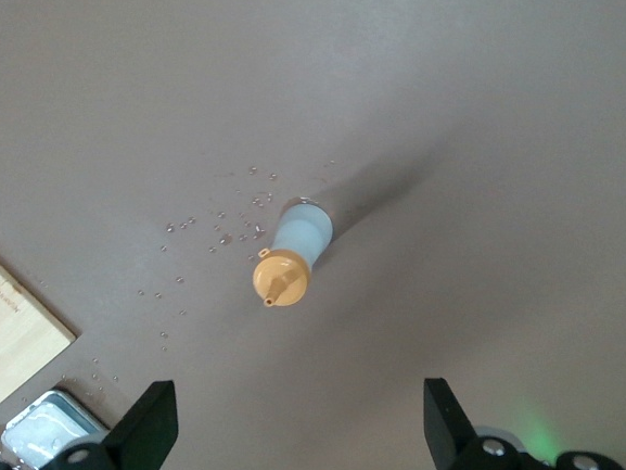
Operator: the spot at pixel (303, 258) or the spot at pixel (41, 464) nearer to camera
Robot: the spot at pixel (303, 258)
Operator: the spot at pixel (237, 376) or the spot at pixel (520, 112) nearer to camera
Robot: the spot at pixel (520, 112)
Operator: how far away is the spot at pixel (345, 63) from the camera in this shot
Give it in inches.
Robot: 18.9 inches
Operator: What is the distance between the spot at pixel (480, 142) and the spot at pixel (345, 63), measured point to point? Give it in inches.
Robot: 7.2 inches
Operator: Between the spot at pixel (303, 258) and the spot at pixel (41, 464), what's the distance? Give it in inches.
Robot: 25.1 inches
